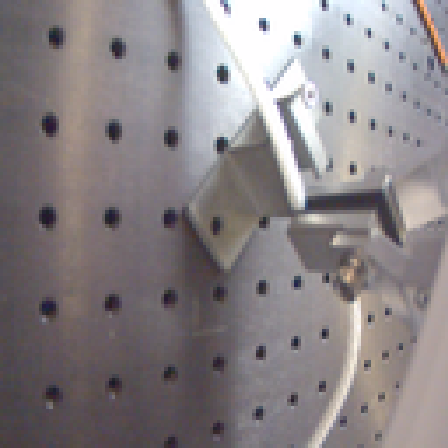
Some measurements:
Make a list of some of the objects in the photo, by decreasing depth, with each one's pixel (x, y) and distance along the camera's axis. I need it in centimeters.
1. metal bracket: [246, 183]; 16.3 cm
2. white cable: [274, 124]; 13.5 cm

